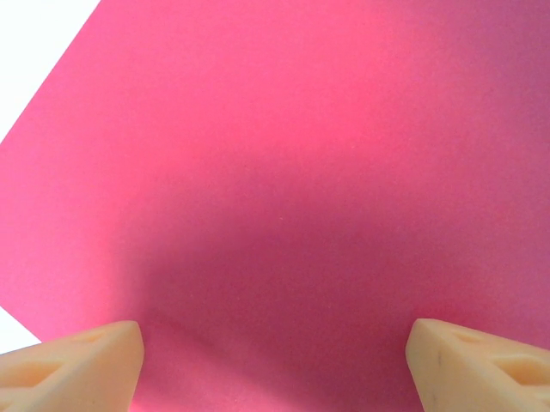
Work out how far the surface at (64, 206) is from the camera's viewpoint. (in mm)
93
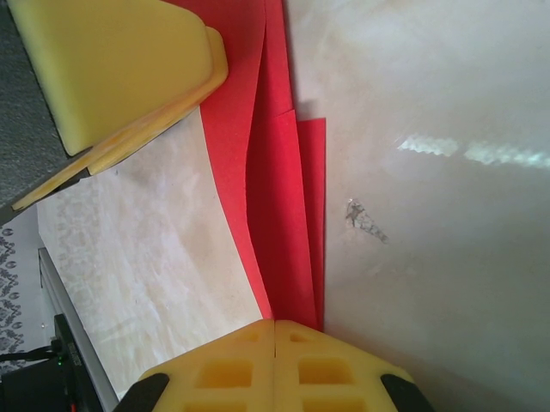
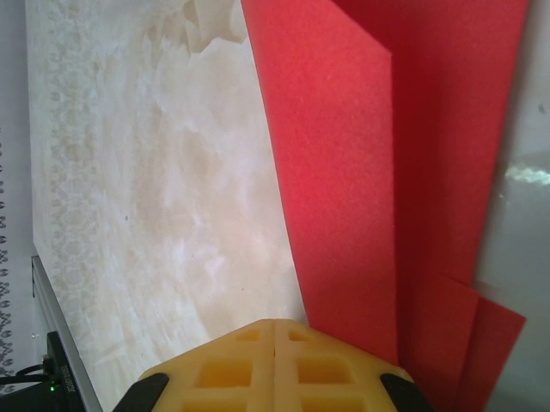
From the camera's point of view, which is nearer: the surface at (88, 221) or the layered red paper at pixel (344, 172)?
layered red paper at pixel (344, 172)
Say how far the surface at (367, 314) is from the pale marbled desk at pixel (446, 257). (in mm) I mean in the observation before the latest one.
23
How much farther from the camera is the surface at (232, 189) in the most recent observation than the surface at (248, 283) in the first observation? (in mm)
22
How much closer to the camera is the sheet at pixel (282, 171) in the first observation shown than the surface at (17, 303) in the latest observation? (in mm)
485
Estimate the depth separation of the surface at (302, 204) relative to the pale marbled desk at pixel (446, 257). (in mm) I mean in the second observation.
23
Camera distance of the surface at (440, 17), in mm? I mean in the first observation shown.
83
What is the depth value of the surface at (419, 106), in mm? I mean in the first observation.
85
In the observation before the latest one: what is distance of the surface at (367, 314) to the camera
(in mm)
75
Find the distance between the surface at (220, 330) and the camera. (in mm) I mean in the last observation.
126
